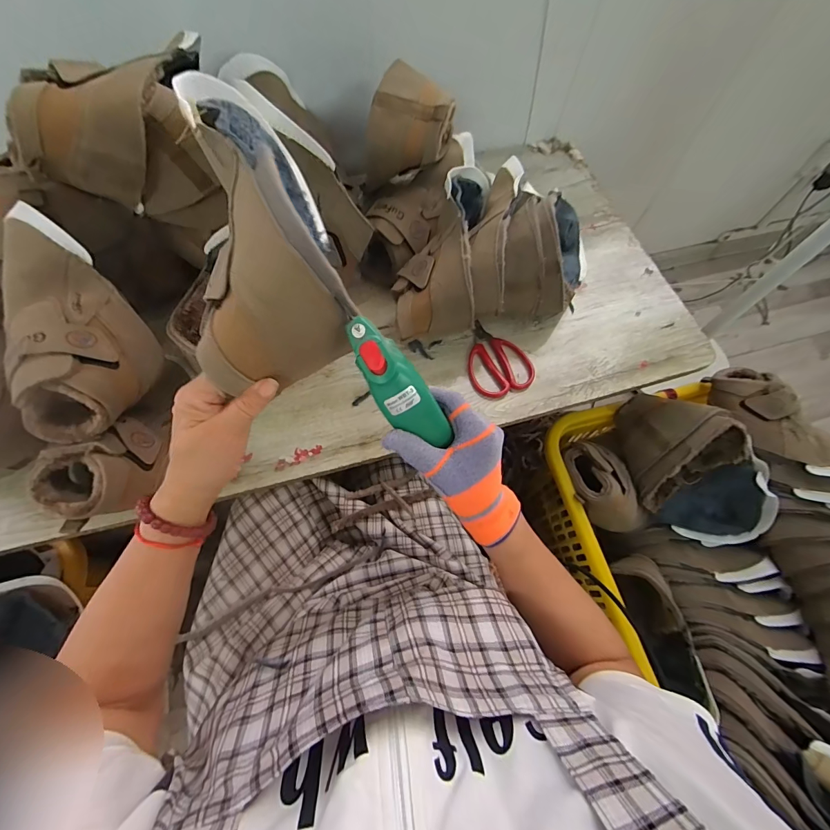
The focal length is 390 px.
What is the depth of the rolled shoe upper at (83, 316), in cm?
45.0
